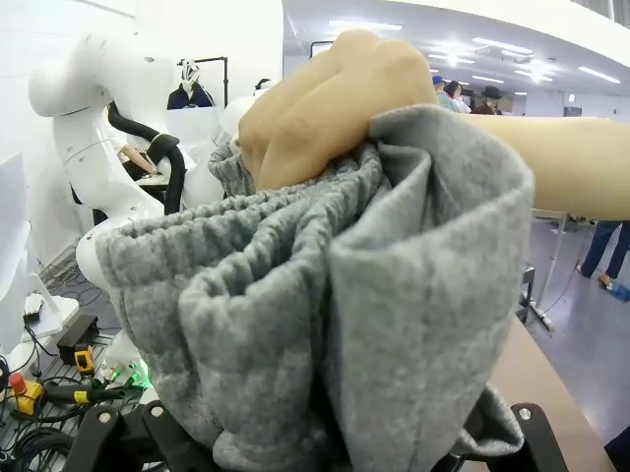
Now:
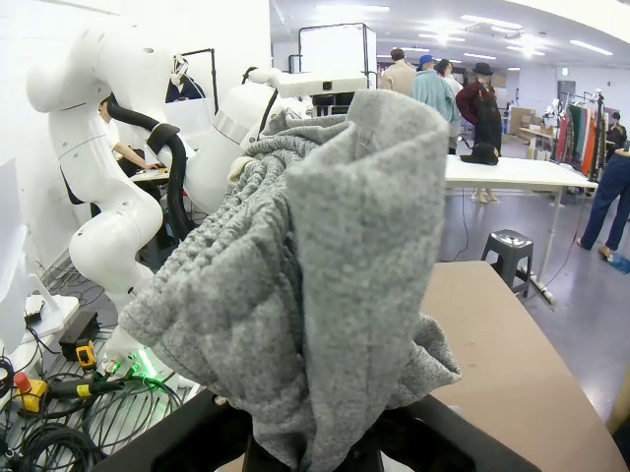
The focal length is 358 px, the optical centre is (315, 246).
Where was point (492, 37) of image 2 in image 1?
[502, 61]
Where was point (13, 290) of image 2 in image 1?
[13, 288]
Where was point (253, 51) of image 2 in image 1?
[266, 62]
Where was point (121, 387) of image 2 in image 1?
[120, 397]
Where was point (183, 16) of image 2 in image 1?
[197, 22]
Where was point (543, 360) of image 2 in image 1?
[549, 388]
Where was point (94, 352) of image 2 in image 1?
[93, 357]
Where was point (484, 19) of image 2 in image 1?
[495, 42]
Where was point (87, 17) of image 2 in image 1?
[101, 16]
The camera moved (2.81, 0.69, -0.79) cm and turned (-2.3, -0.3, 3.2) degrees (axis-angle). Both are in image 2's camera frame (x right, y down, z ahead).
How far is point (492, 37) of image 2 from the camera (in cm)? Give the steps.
In image 1: (502, 61)
Lens distortion: too large to triangulate
Depth ≈ 493.4 cm
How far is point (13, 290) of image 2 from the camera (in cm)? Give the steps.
In image 1: (13, 288)
Lens distortion: too large to triangulate
Depth ≈ 60.3 cm
